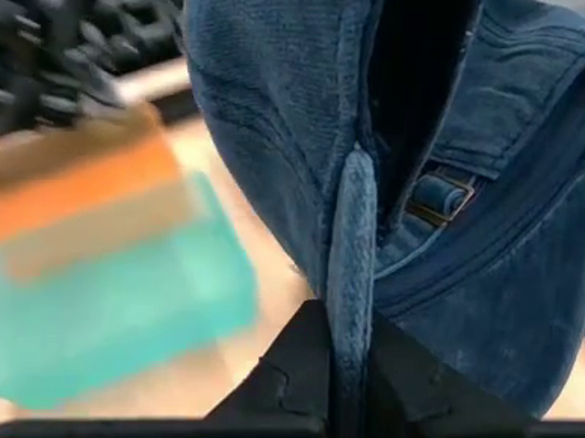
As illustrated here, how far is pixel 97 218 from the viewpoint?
54.3cm

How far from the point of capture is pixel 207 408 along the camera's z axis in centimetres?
43.5

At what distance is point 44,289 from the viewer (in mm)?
556

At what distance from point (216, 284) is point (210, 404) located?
5.48 inches

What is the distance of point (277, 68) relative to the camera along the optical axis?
0.316 feet

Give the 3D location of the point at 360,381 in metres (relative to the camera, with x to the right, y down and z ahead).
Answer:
(0.011, 0.027, 0.079)

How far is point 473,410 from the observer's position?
0.059 meters

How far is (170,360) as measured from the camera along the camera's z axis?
473mm

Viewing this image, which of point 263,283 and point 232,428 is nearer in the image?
point 232,428

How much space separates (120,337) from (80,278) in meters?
0.136

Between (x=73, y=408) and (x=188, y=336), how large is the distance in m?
0.126

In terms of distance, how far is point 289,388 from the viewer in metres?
0.064

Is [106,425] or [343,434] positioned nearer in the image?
[106,425]

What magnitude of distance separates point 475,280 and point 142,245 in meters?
0.498

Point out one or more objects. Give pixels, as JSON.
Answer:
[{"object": "hat", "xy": [402, 159]}]

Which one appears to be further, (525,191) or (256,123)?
(525,191)

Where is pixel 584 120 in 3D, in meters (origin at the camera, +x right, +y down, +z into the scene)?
(0.093, -0.032, 0.157)

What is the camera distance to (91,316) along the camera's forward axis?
1.709 ft
